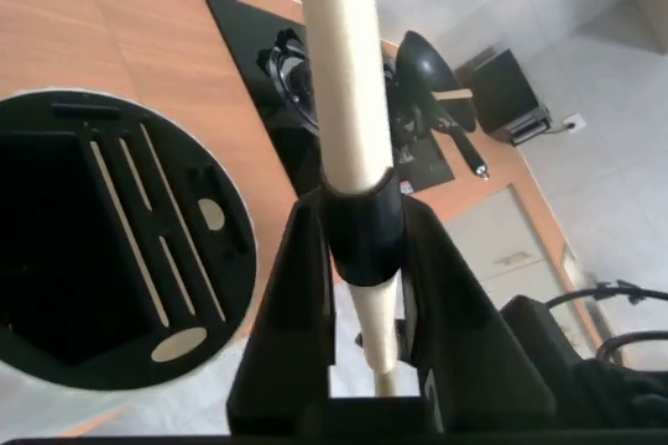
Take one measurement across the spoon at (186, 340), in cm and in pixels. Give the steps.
True size ≈ 2.5 cm
Edges: (151, 358), (206, 331)
Size in the image = √((206 - 151)² + (358 - 331)²) = 61 px
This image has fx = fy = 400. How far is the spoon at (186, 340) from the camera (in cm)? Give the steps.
Depth = focal length · true size / size in the image = 400 · 2.5 / 61 = 16.4 cm
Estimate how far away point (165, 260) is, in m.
0.18
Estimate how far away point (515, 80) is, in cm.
152.6
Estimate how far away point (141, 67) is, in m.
0.46
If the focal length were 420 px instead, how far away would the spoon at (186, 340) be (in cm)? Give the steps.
Depth = focal length · true size / size in the image = 420 · 2.5 / 61 = 17.2 cm
